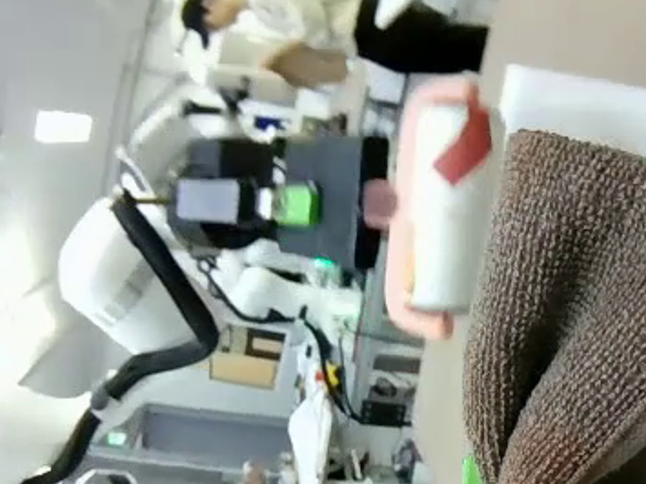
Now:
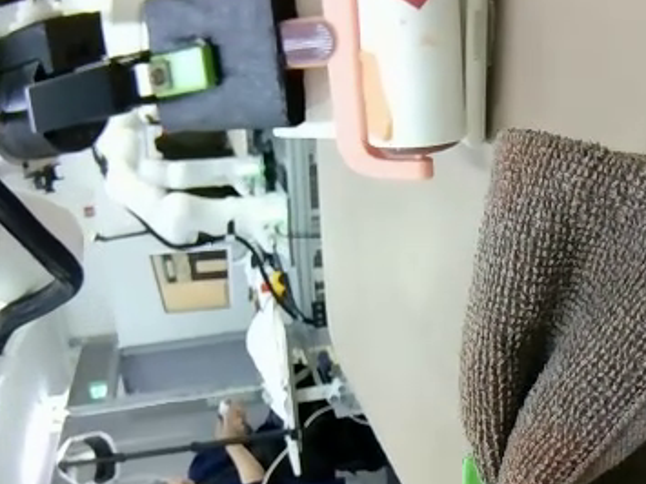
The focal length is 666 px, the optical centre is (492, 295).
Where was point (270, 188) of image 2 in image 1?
[344, 284]
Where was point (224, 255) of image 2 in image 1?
[282, 338]
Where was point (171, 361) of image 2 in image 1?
[198, 428]
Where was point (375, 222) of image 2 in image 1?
hidden
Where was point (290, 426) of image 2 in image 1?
out of view
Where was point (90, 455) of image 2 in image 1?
out of view
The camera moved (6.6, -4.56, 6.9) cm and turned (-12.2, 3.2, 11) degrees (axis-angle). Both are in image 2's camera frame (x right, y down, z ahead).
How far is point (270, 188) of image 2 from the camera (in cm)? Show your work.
In image 1: (344, 284)
Lens distortion: too large to triangulate
Depth ~ 229.8 cm
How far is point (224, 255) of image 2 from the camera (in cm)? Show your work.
In image 1: (282, 338)
Lens distortion: too large to triangulate
Depth ~ 273.9 cm
